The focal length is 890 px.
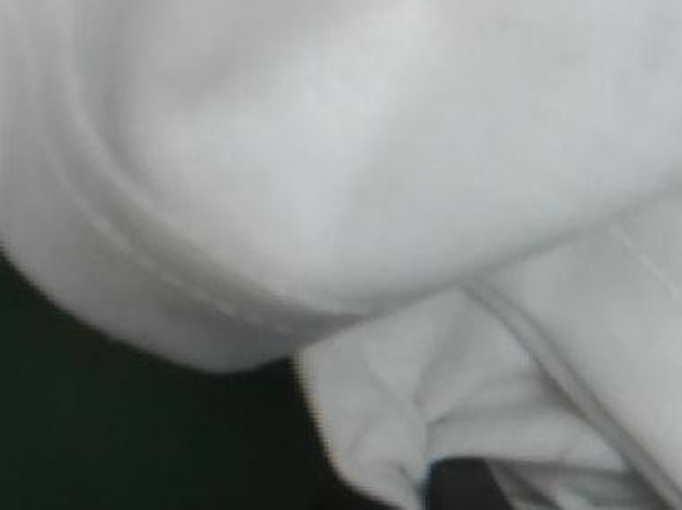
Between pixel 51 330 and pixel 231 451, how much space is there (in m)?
0.026

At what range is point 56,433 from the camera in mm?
108

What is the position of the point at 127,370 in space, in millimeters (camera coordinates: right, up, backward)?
(-24, -13, -105)

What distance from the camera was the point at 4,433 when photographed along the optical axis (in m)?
0.108

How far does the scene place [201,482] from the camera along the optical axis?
112 mm

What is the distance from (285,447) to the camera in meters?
0.110

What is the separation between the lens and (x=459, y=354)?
0.350 feet

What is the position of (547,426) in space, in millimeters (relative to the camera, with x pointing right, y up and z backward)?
(25, -21, -106)

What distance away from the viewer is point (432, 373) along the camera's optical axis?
0.348 ft

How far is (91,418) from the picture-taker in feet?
0.352

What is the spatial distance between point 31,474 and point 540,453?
0.061m

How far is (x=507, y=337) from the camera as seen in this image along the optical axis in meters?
0.107

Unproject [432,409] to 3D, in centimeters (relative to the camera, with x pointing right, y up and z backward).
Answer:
(1.1, -1.9, -10.6)

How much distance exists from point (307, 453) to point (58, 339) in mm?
32

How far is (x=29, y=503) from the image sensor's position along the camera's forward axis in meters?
0.113
